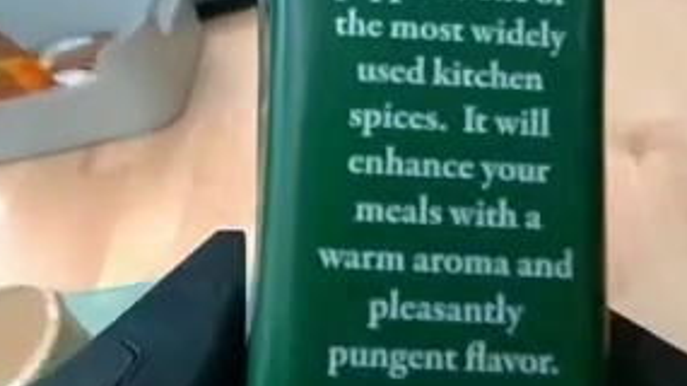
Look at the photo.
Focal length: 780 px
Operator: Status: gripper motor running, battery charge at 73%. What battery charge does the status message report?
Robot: 73%
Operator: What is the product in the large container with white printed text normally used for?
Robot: It is a spice used to add aroma and flavor to meals.
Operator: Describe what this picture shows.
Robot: A green container with white text about a kitchen spice is seen up close between black gripper parts, with a light wooden surface and a pale grey bin behind it.
Operator: Point x=78, y=138 and the green pepper tin at x=435, y=117: distance in cm? Digits only.
Robot: 51.6
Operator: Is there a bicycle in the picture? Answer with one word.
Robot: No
